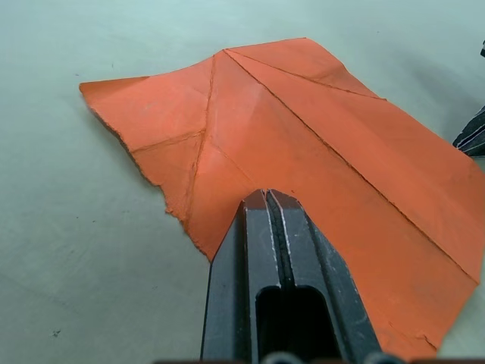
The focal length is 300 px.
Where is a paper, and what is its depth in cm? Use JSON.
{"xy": [271, 115], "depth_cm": 12.7}
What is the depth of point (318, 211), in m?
0.107
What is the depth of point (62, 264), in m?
0.081
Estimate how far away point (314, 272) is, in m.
0.061
